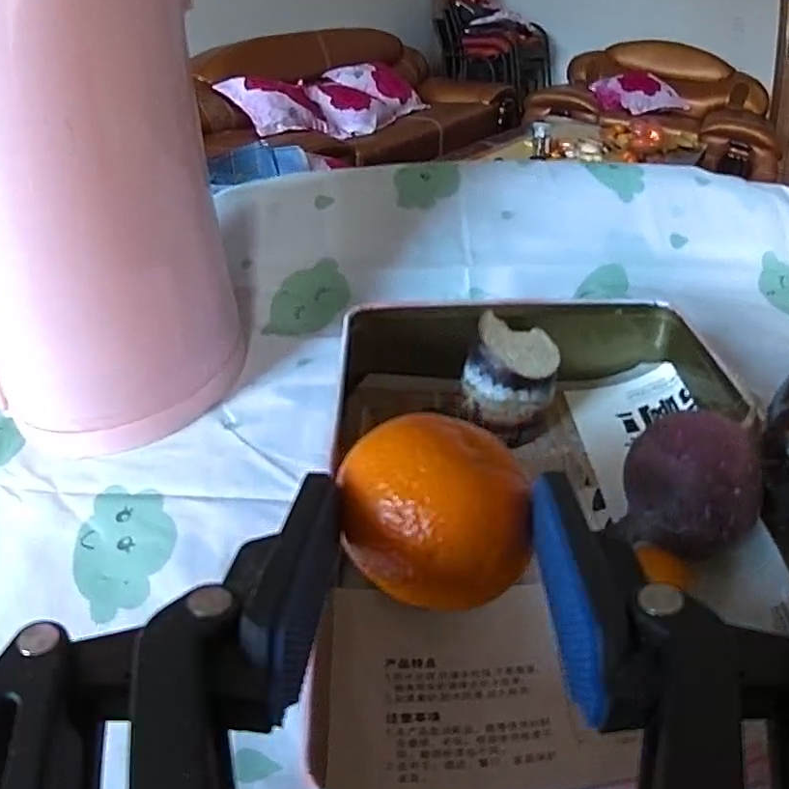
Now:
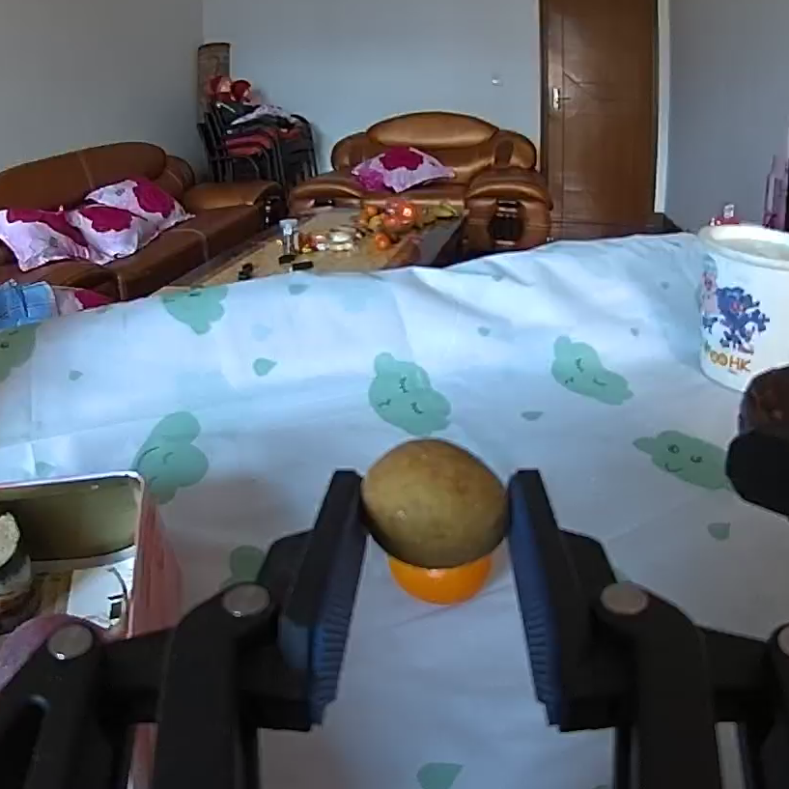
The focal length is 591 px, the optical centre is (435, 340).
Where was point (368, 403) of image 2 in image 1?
[758, 290]
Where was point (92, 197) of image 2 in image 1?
[329, 76]
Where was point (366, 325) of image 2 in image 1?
[757, 225]
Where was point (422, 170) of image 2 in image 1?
[658, 97]
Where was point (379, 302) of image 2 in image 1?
[766, 208]
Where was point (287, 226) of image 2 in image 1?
[539, 129]
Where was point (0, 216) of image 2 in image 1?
[237, 83]
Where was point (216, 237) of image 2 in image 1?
[451, 129]
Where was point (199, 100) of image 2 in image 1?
out of view
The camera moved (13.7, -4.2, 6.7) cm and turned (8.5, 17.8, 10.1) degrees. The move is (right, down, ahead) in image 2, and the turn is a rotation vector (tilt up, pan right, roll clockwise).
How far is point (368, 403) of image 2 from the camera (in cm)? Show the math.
Same point in image 1: (758, 290)
Lens distortion: too large to triangulate
Depth ≈ 34.9 cm
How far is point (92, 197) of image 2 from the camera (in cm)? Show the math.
Same point in image 1: (329, 76)
Lens distortion: too large to triangulate
Depth ≈ 251.7 cm
